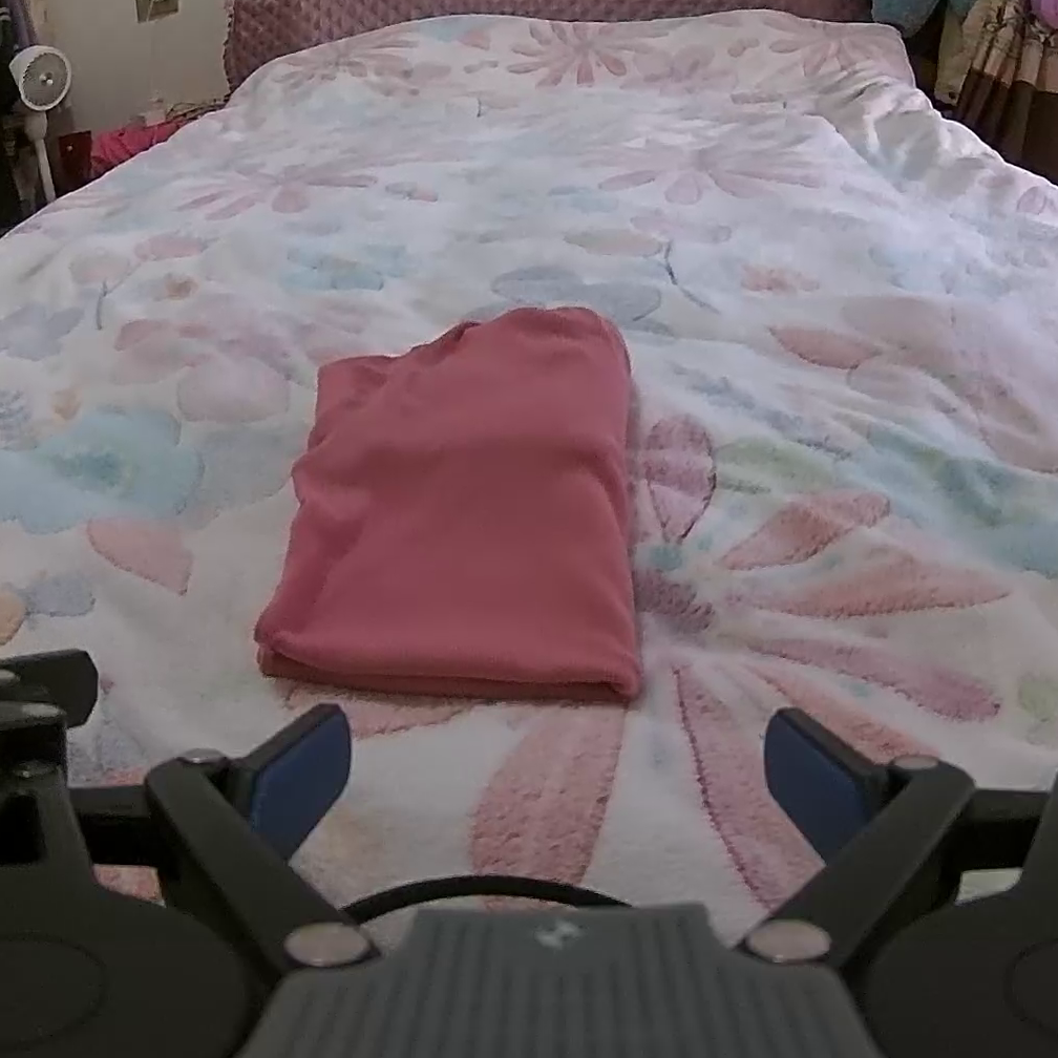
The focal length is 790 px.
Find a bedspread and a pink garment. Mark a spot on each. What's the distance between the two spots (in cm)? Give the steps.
Bedspread: pixel (968, 494), depth ≈ 46.2 cm
Pink garment: pixel (461, 475), depth ≈ 42.1 cm
Difference in the image plane ≈ 31.5 cm
Depth difference = 46.2 - 42.1 = 4.1 cm
Total distance = √(difference in the image plane² + depth difference²) = √(31.5² + 4.1²) = 31.8 cm
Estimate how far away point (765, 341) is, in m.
0.630
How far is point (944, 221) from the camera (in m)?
0.869
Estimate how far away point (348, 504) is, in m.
0.411
